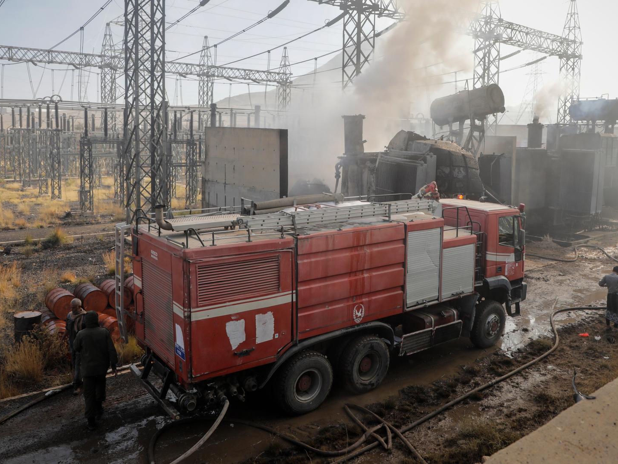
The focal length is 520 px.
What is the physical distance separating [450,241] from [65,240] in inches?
608

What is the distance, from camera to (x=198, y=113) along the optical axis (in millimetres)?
37051

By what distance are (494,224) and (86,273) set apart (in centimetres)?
1097

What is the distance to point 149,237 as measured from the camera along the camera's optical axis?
6.63 meters

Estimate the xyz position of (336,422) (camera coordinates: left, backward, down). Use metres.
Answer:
(-0.36, -6.76, 2.46)

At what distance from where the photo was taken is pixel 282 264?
6387mm

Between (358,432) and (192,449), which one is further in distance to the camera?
(358,432)

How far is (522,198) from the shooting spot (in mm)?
20983

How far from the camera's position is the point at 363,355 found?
7438 millimetres

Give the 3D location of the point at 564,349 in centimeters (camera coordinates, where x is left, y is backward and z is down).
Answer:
(-464, -932, 214)

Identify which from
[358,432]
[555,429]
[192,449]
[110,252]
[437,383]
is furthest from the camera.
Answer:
[110,252]

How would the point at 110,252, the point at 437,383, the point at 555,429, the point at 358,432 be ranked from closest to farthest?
the point at 555,429
the point at 358,432
the point at 437,383
the point at 110,252

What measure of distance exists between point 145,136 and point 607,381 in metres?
16.0

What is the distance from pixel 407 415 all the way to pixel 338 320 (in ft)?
5.04

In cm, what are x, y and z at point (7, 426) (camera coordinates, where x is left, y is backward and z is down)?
(373, -662, 241)

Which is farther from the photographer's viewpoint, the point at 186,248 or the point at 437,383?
the point at 437,383

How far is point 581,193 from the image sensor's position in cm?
2107

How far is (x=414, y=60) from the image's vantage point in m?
23.2

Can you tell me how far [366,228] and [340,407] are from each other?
2.48m

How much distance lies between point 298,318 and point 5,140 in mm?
44253

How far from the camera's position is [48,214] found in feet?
82.6

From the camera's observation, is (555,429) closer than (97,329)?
Yes

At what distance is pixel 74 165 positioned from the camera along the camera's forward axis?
5083 centimetres
